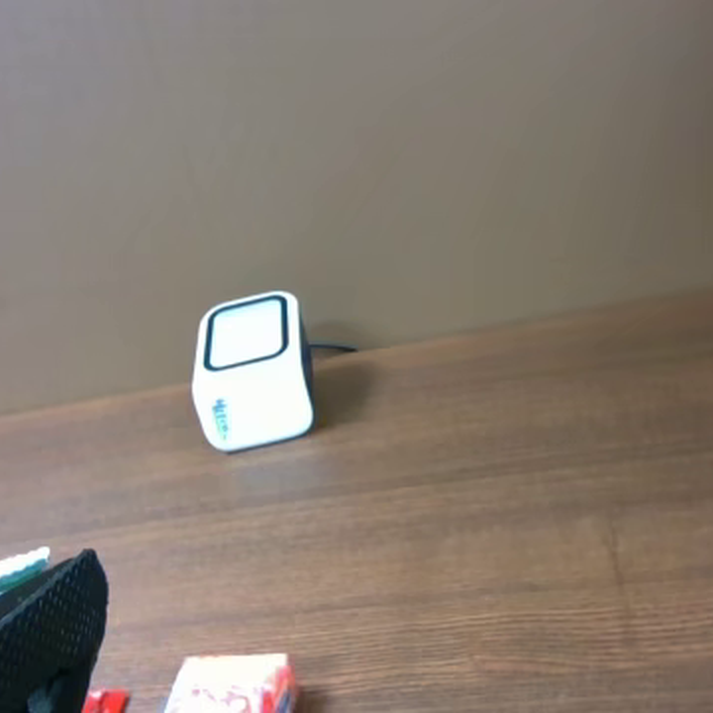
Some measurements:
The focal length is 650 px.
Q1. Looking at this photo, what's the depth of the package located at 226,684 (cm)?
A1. About 26.3 cm

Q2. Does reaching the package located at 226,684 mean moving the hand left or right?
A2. Left

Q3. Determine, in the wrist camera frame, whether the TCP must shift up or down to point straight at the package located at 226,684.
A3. Down

